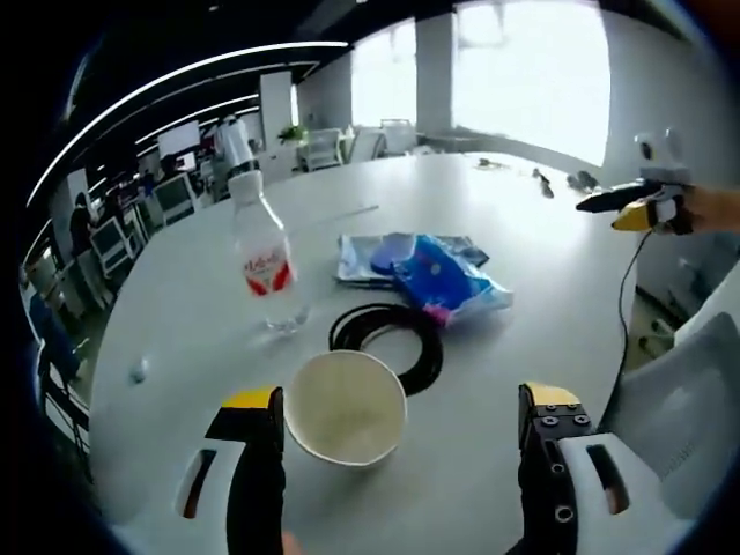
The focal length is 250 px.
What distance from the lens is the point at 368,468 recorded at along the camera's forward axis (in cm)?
15.1

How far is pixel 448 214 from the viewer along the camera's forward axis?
528 mm

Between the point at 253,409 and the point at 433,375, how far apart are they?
173 mm

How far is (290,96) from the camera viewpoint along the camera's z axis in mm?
4030

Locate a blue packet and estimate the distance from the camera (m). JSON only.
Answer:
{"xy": [445, 278], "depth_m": 0.284}

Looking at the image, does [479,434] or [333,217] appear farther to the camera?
[333,217]

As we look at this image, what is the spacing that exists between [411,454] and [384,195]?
60.6 centimetres

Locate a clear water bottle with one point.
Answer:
(264,260)

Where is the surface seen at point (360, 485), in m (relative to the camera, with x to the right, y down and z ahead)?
(-0.025, 0.152, 0.140)

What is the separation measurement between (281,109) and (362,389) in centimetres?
618.5

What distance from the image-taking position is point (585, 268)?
356 millimetres

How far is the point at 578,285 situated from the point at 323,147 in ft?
10.99

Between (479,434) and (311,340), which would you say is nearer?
(479,434)

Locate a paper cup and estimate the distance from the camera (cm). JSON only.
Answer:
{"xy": [345, 407], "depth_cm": 16.1}

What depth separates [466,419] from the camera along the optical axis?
0.18 metres

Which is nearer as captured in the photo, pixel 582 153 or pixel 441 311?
pixel 441 311

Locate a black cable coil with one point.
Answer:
[387,341]

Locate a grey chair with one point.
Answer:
(682,405)

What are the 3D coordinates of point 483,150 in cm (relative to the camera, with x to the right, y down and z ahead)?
(98.1, -144.2, 223.2)

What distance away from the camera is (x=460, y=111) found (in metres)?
2.22

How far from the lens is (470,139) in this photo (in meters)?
2.17

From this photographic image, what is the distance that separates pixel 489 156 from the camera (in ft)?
4.51

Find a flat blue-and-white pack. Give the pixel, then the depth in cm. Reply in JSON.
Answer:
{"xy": [368, 254], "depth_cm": 37.2}
